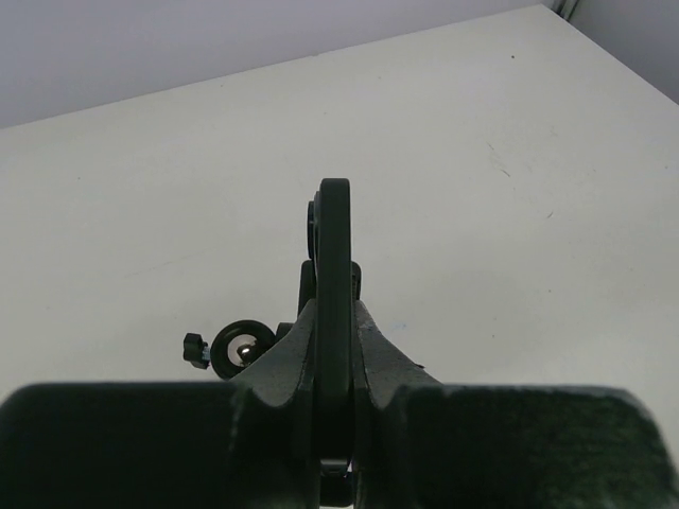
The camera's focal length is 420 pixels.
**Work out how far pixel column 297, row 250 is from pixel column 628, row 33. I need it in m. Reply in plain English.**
It's about 0.613 m.

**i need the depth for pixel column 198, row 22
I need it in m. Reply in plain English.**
Its depth is about 0.465 m.

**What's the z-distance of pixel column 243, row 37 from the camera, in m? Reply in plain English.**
0.499 m.

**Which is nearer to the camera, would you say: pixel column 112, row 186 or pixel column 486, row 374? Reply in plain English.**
The closer one is pixel column 486, row 374.

